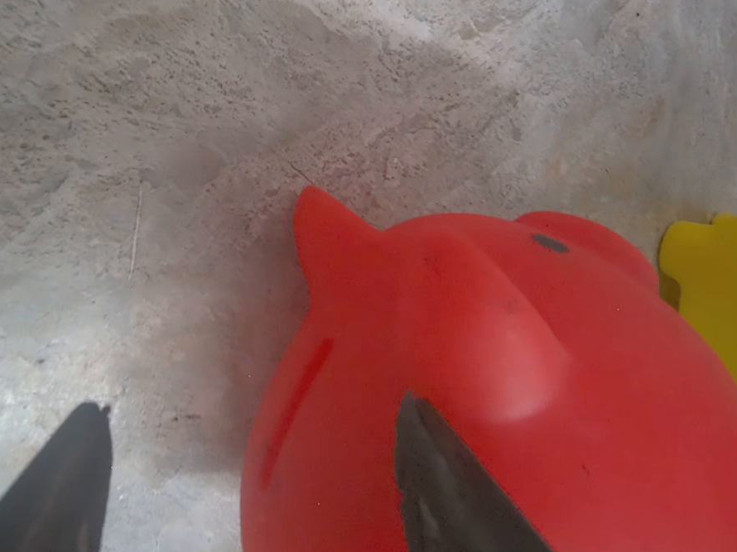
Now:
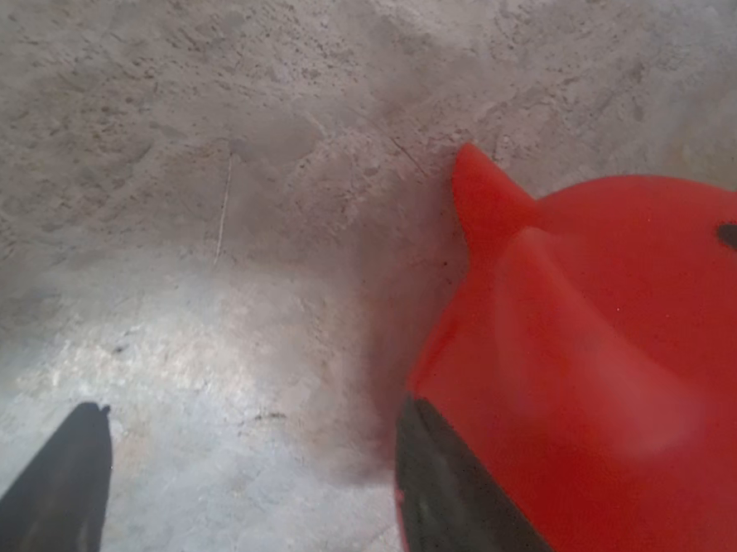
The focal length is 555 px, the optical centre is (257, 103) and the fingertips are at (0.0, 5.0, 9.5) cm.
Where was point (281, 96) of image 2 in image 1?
[185, 129]
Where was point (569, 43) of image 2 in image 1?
[448, 74]
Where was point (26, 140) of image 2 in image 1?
out of view
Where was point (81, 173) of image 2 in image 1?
[2, 203]
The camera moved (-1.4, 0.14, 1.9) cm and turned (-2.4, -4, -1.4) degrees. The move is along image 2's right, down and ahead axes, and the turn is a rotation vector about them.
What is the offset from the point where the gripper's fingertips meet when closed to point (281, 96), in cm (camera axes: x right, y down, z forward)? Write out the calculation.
Match in image 1: (185, 129)
Lens distortion: small
Without the rotation = (185, 129) rotated by (2.4, 4, 1.4) degrees = (224, 104)
Parallax in x = 224 − 281 = -57 px
Pixels from centre = 224 − 257 = -33 px
Depth = (focal length × move right − pixels from centre × move ahead) / parallax = (555 × (-1.4) − (-33) × 1.9) / (-57) = (-777 − (-62.7)) / (-57) = -714.3 / (-57) = 12.5 cm
Right of the camera = (x − centre x) × depth / focal length = (281 − 257) × 12.5 / 555 = 0.5 cm
Down from the camera = (y − centre y) × depth / focal length = (96 − 103) × 12.5 / 555 = -0.2 cm
Offset = (right, down, depth) − fingertips = (0.5, -0.2, 12.5) − (0.0, 5.0, 9.5) = (0.5, -5.2, 3.0) cm
Between the fingers? no
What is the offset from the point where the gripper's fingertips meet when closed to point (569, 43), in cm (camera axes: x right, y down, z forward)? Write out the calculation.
Match in image 1: (448, 74)
Lens distortion: small
Without the rotation = (448, 74) rotated by (2.4, 4, 1.4) degrees = (494, 55)
Parallax in x = 494 − 569 = -75 px
Pixels from centre = 494 − 257 = 237 px
Depth = (focal length × move right − pixels from centre × move ahead) / parallax = (555 × (-1.4) − 237 × 1.9) / (-75) = (-777 − 450.3) / (-75) = -1227.3 / (-75) = 16.4 cm
Right of the camera = (x − centre x) × depth / focal length = (569 − 257) × 16.4 / 555 = 9.2 cm
Down from the camera = (y − centre y) × depth / focal length = (43 − 103) × 16.4 / 555 = -1.8 cm
Offset = (right, down, depth) − fingertips = (9.2, -1.8, 16.4) − (0.0, 5.0, 9.5) = (9.2, -6.8, 6.9) cm
Between the fingers? no
